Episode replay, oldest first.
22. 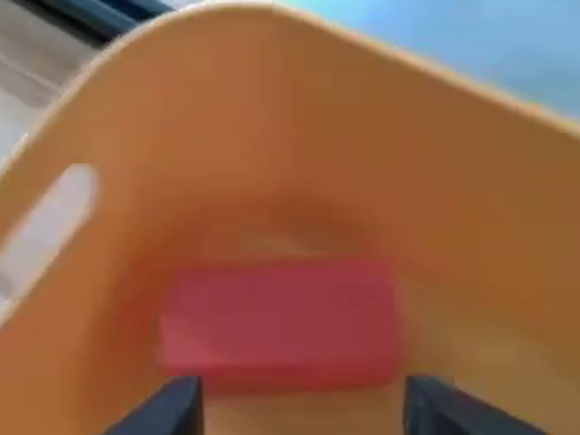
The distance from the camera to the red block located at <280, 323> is 156 mm.
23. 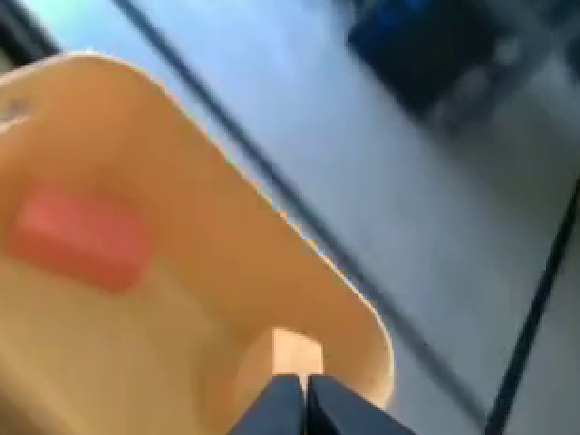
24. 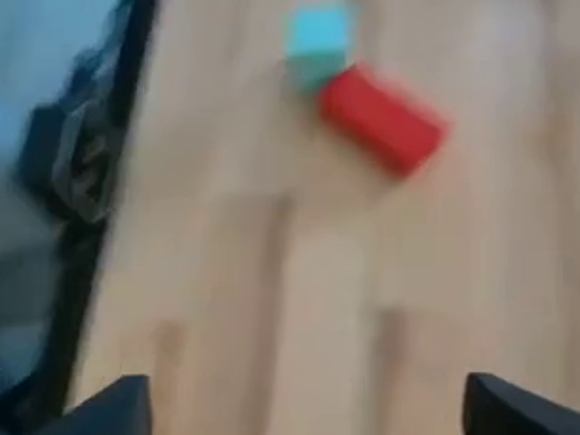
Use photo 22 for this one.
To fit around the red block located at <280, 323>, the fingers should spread 32 mm.
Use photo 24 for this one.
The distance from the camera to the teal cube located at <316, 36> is 306 mm.
